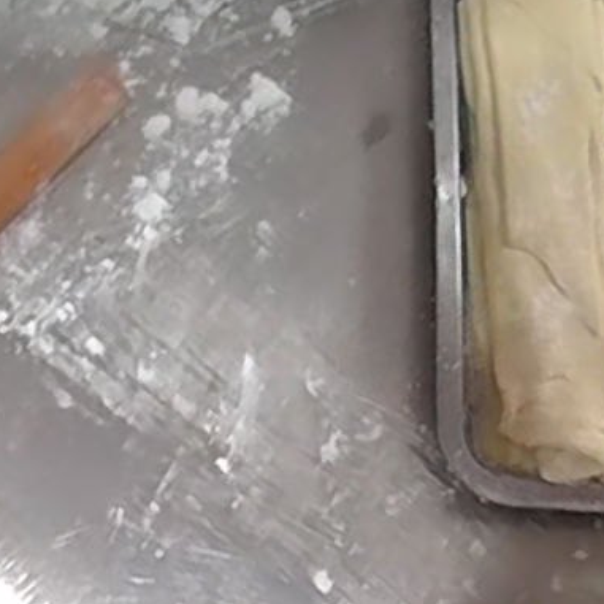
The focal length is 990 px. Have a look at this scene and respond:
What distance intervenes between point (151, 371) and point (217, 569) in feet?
0.37

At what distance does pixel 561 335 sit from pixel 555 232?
0.06 m

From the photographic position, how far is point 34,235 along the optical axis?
0.59 m

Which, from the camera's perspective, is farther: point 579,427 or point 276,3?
point 276,3

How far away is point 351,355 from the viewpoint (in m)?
0.58

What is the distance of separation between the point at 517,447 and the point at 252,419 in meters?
0.15

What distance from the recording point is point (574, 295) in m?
0.57

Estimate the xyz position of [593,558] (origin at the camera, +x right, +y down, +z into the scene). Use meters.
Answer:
(0.158, 0.138, 0.555)

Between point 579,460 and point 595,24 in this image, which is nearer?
point 579,460

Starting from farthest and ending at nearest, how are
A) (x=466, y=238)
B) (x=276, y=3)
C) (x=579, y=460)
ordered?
(x=276, y=3)
(x=466, y=238)
(x=579, y=460)

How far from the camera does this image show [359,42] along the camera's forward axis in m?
0.65

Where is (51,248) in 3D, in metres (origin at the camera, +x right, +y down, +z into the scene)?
(-0.149, -0.032, 0.585)

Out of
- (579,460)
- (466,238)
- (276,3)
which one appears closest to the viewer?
(579,460)

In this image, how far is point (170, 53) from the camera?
0.64m

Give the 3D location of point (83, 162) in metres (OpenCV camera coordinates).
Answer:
(-0.137, -0.087, 0.609)

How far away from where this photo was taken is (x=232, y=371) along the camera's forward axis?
1.869ft

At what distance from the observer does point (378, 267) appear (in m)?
0.60

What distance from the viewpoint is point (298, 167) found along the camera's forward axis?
24.25 inches

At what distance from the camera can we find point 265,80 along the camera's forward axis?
631mm

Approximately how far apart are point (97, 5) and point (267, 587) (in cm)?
38.5

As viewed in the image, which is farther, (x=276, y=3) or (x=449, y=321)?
(x=276, y=3)

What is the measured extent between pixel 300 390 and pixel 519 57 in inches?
9.61

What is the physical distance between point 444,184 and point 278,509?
20.7 cm
